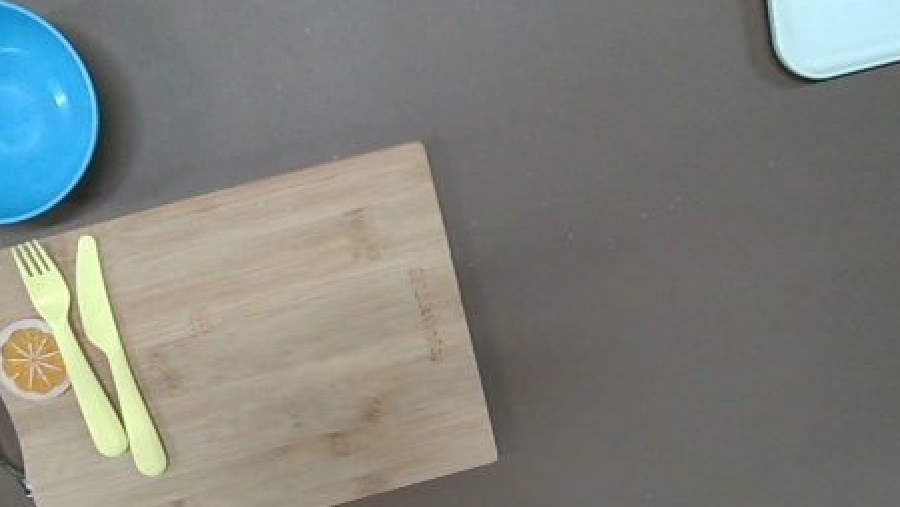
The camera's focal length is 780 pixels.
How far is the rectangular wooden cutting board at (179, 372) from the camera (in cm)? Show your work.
True size: about 32.3 cm
Edges: (11, 416), (460, 301)
Size in pixels = sqrt((460 - 11)^2 + (416 - 301)^2) = 463 px
Distance from the camera = focal length * true size / size in pixels = 780 * 32.3 / 463 = 54.4 cm
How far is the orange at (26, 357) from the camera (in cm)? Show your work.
True size: about 5.5 cm
Edges: (15, 324), (40, 400)
Size in pixels = sqrt((40 - 15)^2 + (400 - 324)^2) = 80 px
Distance from the camera = focal length * true size / size in pixels = 780 * 5.5 / 80 = 53.6 cm
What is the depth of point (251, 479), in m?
0.559
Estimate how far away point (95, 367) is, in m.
0.534
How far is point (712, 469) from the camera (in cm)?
59.5
